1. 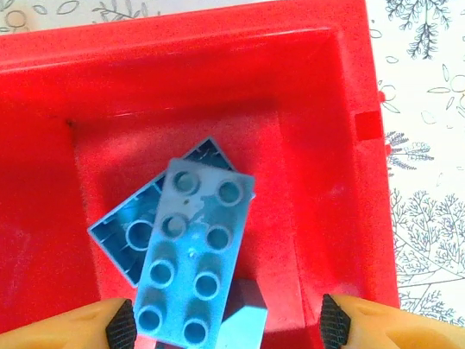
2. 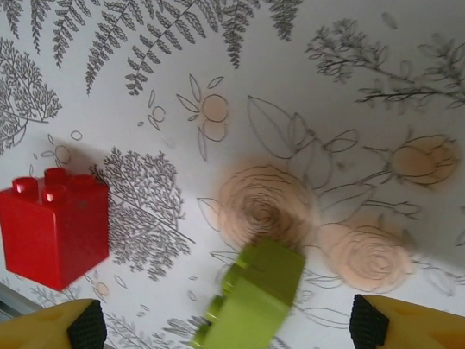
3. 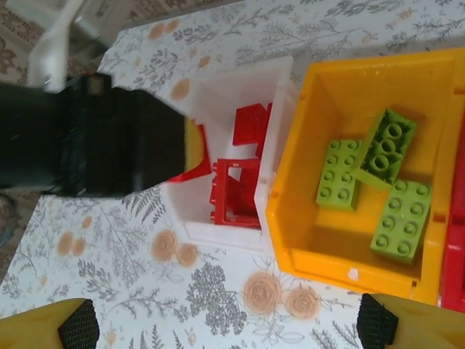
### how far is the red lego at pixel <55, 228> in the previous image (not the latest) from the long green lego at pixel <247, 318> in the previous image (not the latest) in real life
~8.1 cm

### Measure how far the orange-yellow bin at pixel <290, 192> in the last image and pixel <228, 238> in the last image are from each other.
~8.3 cm

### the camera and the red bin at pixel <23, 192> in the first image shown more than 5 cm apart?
yes

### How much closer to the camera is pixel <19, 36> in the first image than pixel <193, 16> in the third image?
49.0 cm

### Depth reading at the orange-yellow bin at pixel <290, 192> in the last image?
~27.8 cm

